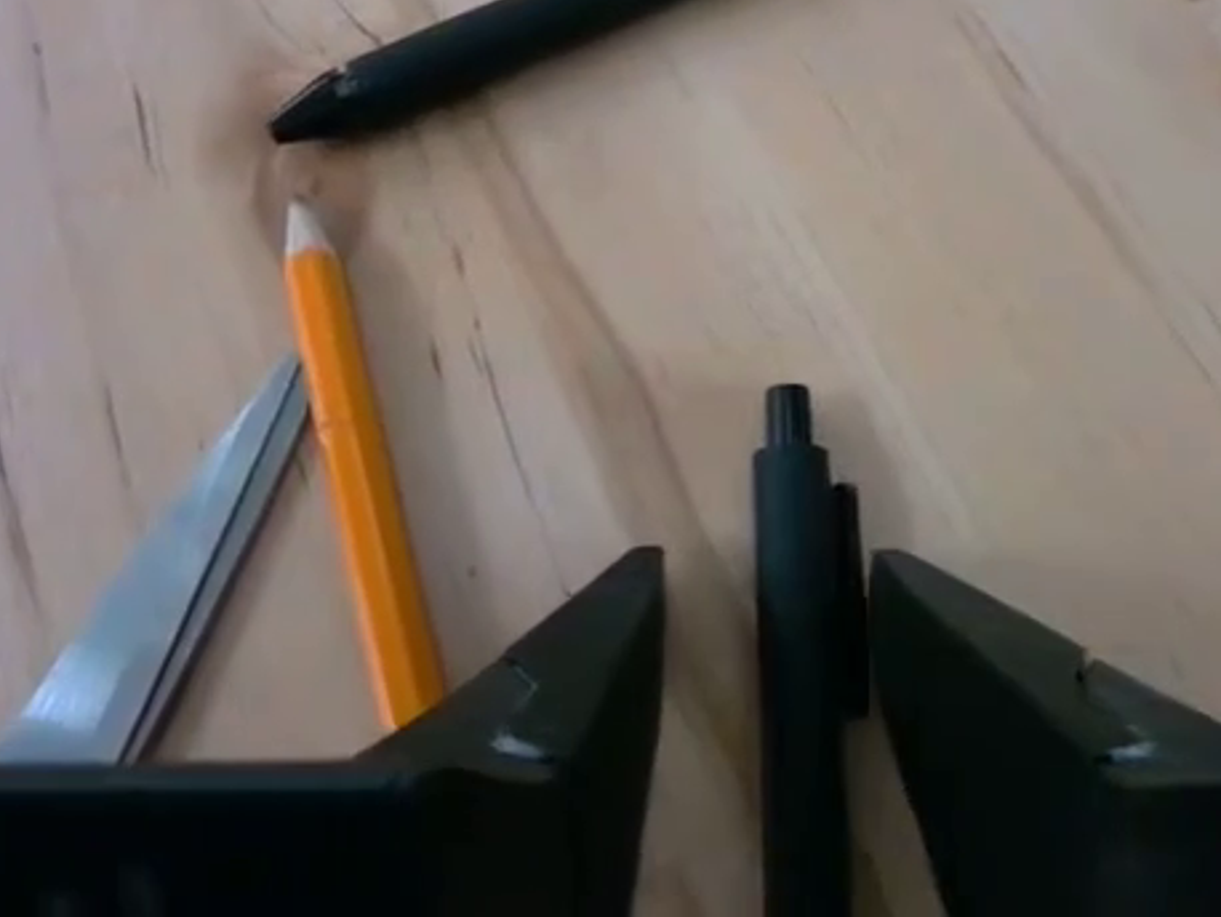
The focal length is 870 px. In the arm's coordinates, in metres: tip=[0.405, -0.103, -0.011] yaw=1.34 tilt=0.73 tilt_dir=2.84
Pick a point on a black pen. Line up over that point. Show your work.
Black pen: at (795, 622)
Where the gripper would land: (784, 595)
Error right in the image ≈ 0.000 m
Error up in the image ≈ -0.004 m
Image right, in the arm's axes = (cos(yaw), sin(yaw)) = (cos(1.34), sin(1.34)) = (0.229, 0.973)
Image up, in the arm's axes = (-sin(yaw), cos(yaw)) = (-0.973, 0.229)
Move = error right · image right + error up · image up = 0.000 · (0.229, 0.973) + (-0.004) · (-0.973, 0.229) = (0.004, -0.001) m
Goal = tip + move = (0.405, -0.103) + (0.004, -0.001) = (0.409, -0.104) m
Distance to move = √(0.004² + (-0.001)²) = 0.004 m
Lined up before the move (within 0.02 m)? 0.004 < 0.02, so yes
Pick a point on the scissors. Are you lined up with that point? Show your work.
Scissors: at (150, 611)
Where the gripper would land: (784, 595)
Error right in the image ≈ -0.076 m
Error up in the image ≈ -0.003 m
Image right, in the arm's axes = (cos(yaw), sin(yaw)) = (cos(1.34), sin(1.34)) = (0.229, 0.973)
Image up, in the arm's axes = (-sin(yaw), cos(yaw)) = (-0.973, 0.229)
Move = error right · image right + error up · image up = -0.076 · (0.229, 0.973) + (-0.003) · (-0.973, 0.229) = (-0.014, -0.075) m
Goal = tip + move = (0.405, -0.103) + (-0.014, -0.075) = (0.391, -0.178) m
Distance to move = √((-0.014)² + (-0.075)²) = 0.076 m
Lined up (within 0.02 m)? 0.076 ≥ 0.02, so no
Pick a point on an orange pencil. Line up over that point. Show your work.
Orange pencil: at (353, 478)
Where the gripper would land: (784, 595)
Error right in the image ≈ -0.053 m
Error up in the image ≈ 0.013 m
Image right, in the arm's axes = (cos(yaw), sin(yaw)) = (cos(1.34), sin(1.34)) = (0.229, 0.973)
Image up, in the arm's axes = (-sin(yaw), cos(yaw)) = (-0.973, 0.229)
Move = error right · image right + error up · image up = -0.053 · (0.229, 0.973) + 0.013 · (-0.973, 0.229) = (-0.025, -0.049) m
Goal = tip + move = (0.405, -0.103) + (-0.025, -0.049) = (0.380, -0.152) m
Distance to move = √((-0.025)² + (-0.049)²) = 0.055 m
Lined up before the move (within 0.02 m)? 0.055 ≥ 0.02, so no
